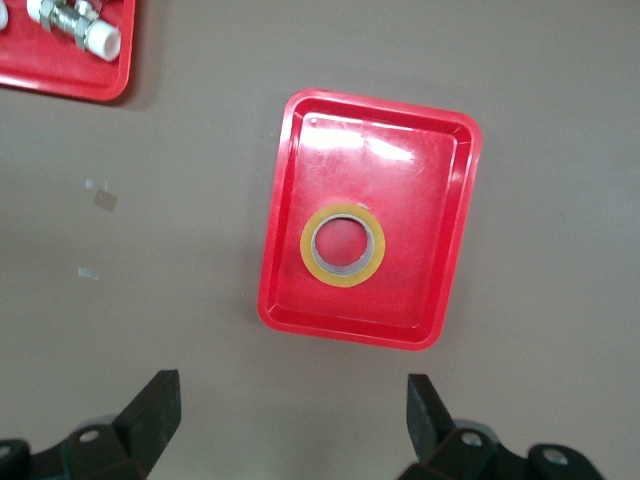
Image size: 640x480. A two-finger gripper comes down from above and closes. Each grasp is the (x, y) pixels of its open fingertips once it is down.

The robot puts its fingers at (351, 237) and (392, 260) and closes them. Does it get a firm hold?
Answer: Yes

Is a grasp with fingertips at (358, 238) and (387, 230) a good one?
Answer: Yes

